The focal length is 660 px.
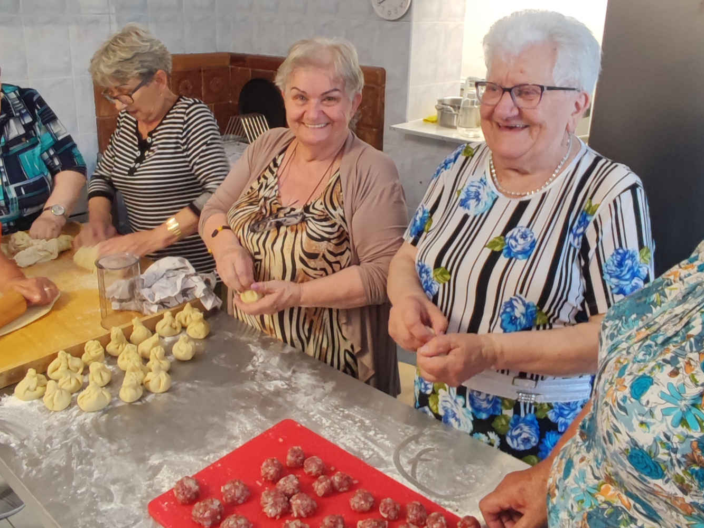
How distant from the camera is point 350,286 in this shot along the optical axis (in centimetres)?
164

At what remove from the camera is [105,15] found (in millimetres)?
3371

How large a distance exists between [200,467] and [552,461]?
25.1 inches

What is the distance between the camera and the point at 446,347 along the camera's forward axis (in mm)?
1226

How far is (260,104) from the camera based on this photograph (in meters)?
4.04

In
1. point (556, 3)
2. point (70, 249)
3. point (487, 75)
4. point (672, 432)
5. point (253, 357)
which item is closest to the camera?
point (672, 432)

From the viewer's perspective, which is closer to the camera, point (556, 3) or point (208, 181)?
point (208, 181)

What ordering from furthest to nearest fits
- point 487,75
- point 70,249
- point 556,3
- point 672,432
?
point 556,3
point 70,249
point 487,75
point 672,432

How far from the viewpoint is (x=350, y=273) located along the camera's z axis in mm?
1649

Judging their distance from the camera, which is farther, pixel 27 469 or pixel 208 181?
pixel 208 181

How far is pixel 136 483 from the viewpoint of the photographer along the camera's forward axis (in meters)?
1.20

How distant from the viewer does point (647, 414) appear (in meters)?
0.76

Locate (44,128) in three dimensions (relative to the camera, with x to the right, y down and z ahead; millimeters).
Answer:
(-1157, -511, 2467)

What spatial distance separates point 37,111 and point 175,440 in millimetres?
1661

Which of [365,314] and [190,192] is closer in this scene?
[365,314]

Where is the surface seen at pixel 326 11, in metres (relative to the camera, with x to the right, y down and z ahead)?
(-0.14, -1.36, 3.58)

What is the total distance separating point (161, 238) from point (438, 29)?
76.7 inches

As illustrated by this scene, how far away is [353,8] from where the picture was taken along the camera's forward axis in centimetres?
347

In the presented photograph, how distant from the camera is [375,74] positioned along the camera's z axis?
344 cm

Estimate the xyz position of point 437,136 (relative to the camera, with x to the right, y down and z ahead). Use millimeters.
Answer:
(411, -614, 3207)

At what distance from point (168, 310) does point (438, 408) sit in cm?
78

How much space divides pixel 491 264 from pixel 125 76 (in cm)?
142

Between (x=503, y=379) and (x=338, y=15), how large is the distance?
2691 mm
